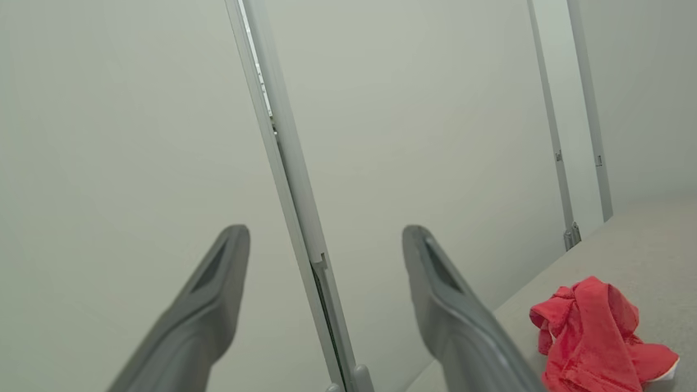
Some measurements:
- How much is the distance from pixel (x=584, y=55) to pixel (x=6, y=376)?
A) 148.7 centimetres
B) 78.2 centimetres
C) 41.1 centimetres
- A
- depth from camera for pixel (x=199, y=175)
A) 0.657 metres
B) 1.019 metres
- A
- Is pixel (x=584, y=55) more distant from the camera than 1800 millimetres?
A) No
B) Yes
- A
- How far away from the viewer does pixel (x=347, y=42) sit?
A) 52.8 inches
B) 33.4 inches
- B
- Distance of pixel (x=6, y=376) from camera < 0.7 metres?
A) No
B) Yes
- B
